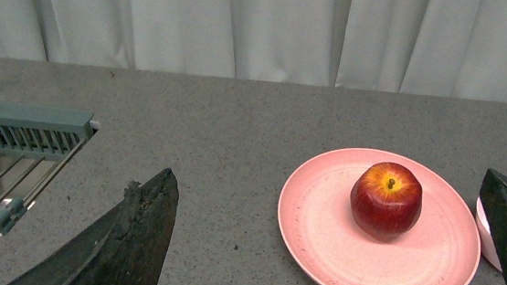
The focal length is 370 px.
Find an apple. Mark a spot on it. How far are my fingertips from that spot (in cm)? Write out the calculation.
Where the fingertips would meet: at (328, 180), depth: about 10.2 cm
Apple: at (386, 193), depth: about 38.8 cm
Forward = object depth - fingertip depth = 38.8 - 10.2 = 28.6 cm
Right of the fingertips: about 9.2 cm
Down from the fingertips: about 6.5 cm
Total distance = sqrt(forward^2 + right^2 + down^2) = sqrt(28.6^2 + 9.2^2 + 6.5^2) = 30.7 cm
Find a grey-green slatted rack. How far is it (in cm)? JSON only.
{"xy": [41, 136], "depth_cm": 61.5}
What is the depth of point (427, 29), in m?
0.636
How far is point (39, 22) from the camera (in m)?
0.739
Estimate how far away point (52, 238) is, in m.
0.409
